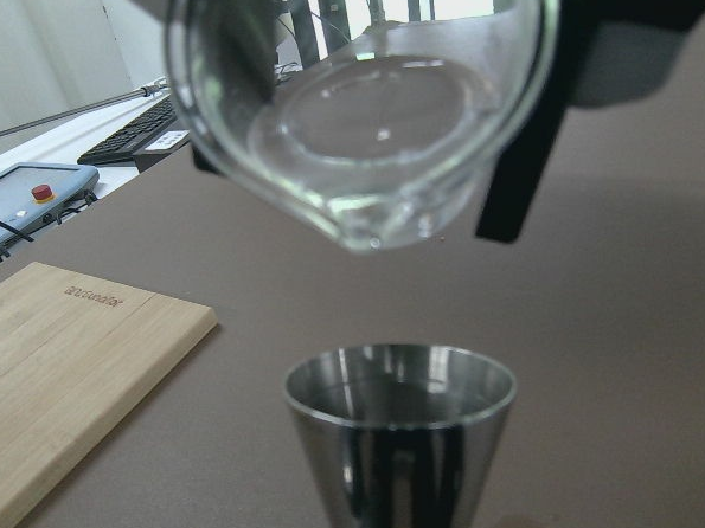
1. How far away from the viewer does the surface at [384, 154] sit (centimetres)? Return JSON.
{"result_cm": 7.8}
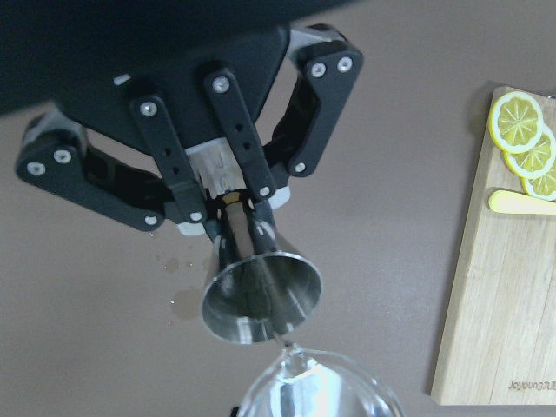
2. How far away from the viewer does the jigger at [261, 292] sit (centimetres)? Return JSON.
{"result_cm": 17.7}
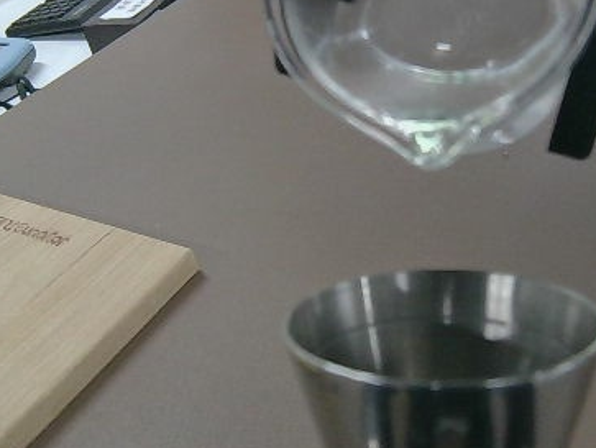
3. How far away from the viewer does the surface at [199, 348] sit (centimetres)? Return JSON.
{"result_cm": 42.0}
